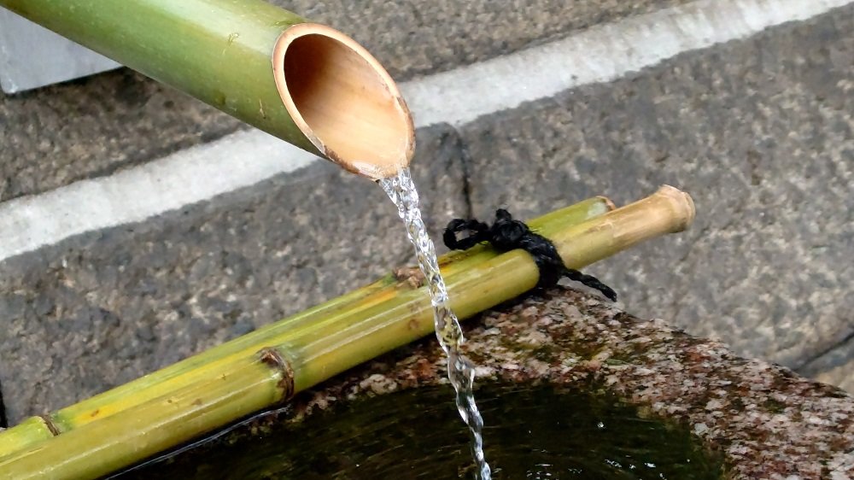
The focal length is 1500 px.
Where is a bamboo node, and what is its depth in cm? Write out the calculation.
Location: (282, 368)
Edges: (266, 347), (292, 395)
Size in the image = sqrt((292 - 266)^2 + (395 - 347)^2) = 55 px
True size: about 3.1 cm
Distance = focal length * true size / size in the image = 1500 * 3.1 / 55 = 84.5 cm
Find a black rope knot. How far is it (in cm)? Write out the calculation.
Location: (520, 239)
Edges: (452, 220), (616, 292)
Size in the image = sqrt((616 - 452)^2 + (292 - 220)^2) = 179 px
True size: about 11.1 cm
Distance = focal length * true size / size in the image = 1500 * 11.1 / 179 = 93.0 cm
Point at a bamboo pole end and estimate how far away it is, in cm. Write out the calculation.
Location: (342, 100)
Edges: (284, 32), (400, 168)
Size in the image = sqrt((400 - 284)^2 + (168 - 32)^2) = 179 px
True size: about 8.2 cm
Distance = focal length * true size / size in the image = 1500 * 8.2 / 179 = 68.7 cm
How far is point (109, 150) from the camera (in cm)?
99.9
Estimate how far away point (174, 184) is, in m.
1.027
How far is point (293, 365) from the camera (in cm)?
83.5
